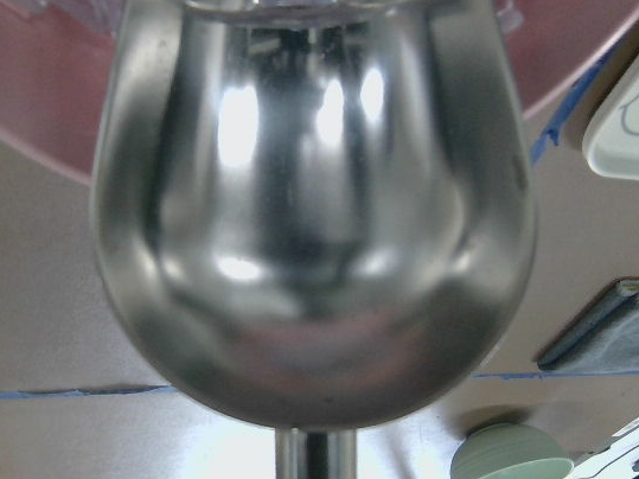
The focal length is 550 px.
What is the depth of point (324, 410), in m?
0.099
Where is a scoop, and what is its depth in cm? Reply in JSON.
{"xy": [313, 204], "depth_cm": 10.7}
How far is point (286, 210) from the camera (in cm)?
10.7
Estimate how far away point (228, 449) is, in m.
0.548
